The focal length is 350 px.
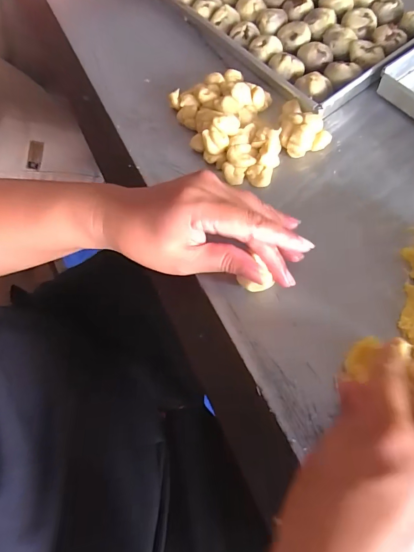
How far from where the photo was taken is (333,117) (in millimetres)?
349

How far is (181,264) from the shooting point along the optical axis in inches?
10.48

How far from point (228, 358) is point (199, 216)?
232 millimetres

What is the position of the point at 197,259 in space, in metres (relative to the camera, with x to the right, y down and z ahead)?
(-0.005, -0.014, 0.266)

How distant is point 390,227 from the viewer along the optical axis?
297mm

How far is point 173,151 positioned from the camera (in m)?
0.377

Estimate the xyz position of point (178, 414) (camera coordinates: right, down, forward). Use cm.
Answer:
(-2.5, 14.6, 40.6)

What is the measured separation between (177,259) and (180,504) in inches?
10.10

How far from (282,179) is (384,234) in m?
0.113

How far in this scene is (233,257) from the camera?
265 mm

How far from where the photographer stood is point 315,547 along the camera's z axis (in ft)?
0.546

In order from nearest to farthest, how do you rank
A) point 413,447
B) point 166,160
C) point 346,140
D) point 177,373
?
point 413,447
point 346,140
point 166,160
point 177,373

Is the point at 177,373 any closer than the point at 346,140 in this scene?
No

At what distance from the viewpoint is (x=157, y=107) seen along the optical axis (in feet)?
1.310

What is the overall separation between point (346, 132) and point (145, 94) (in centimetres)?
24.2

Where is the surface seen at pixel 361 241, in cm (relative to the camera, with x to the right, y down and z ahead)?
(14.5, -3.2, 30.1)

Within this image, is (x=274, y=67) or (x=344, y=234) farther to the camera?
(x=274, y=67)

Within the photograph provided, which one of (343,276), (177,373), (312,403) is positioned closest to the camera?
(312,403)

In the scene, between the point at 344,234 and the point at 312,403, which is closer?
the point at 312,403

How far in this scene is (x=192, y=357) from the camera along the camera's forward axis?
418 mm

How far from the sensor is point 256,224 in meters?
0.235

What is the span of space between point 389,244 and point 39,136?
627 mm

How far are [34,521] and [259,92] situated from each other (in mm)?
385
